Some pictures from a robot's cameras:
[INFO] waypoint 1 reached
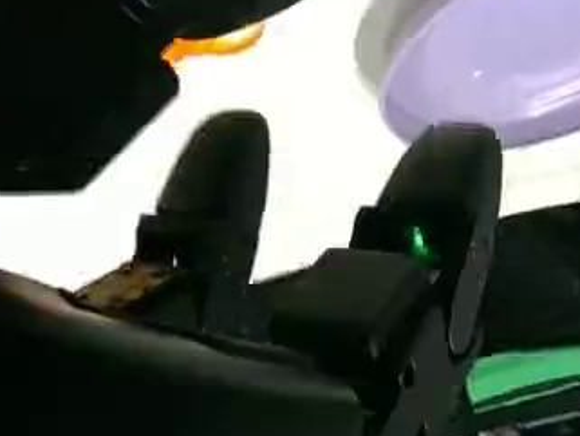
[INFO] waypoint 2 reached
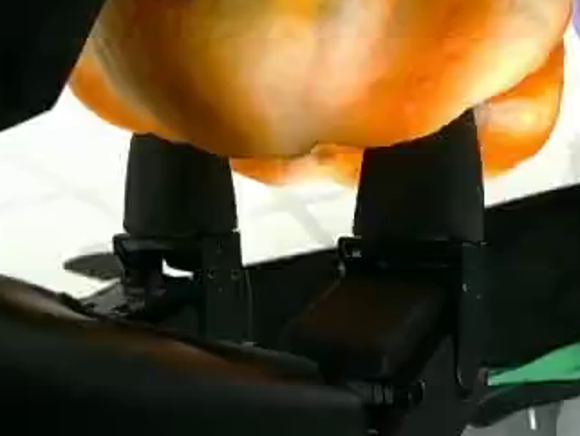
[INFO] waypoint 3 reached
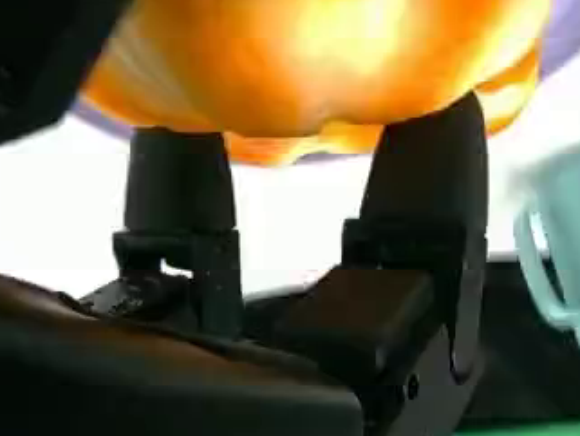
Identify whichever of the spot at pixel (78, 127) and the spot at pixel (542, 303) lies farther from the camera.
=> the spot at pixel (542, 303)
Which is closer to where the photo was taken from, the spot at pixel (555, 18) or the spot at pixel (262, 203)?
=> the spot at pixel (555, 18)
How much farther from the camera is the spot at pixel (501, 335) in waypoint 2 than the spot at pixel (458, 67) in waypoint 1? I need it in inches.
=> 16.3 inches
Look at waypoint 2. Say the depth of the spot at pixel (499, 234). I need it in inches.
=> 31.8 inches
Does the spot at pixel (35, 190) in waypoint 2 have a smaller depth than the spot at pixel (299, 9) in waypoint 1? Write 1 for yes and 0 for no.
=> 0
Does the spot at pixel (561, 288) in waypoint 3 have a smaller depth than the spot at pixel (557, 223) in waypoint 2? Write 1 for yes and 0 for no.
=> 1
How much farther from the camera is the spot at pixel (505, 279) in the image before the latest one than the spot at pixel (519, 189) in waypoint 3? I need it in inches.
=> 15.4 inches
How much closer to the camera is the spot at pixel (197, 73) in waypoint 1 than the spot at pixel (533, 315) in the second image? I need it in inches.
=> 17.2 inches
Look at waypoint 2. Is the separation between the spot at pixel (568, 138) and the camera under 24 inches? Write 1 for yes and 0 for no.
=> 1
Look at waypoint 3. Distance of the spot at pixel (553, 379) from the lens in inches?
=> 31.3 inches
